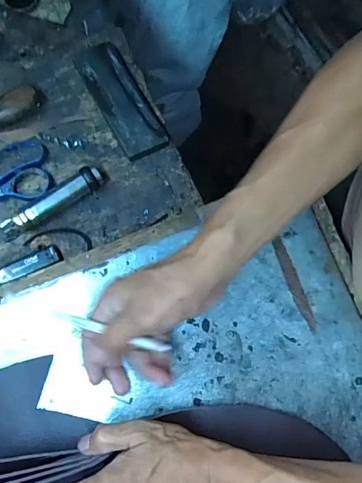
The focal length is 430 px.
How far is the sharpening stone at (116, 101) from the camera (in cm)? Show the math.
Endpoints: (89, 46), (150, 153)
Real size ≈ 14.6 cm
Apparent size = √((150 − 89)² + (153 − 46)²) = 123 px
Depth = focal length × real size ÷ apparent size = 430 × 14.6 ÷ 123 = 51.0 cm
